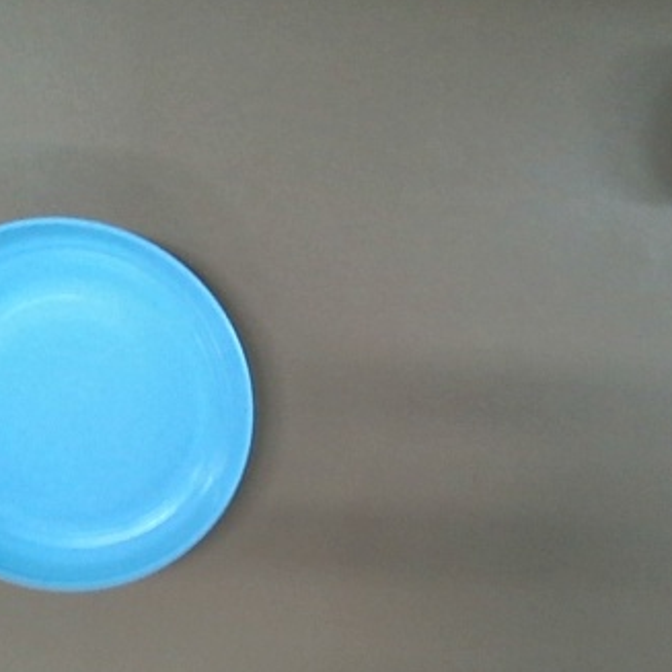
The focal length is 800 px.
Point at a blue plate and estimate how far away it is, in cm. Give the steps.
Position in the image: (62, 385)
Endpoints: (60, 218), (60, 588)
Apparent size = 588 - 218 = 370 px
Real size ~ 19.8 cm
Distance = focal length * real size / apparent size = 800 * 19.8 / 370 = 42.8 cm
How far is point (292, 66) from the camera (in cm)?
40.1
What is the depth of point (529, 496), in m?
0.457
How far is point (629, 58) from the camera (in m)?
0.405
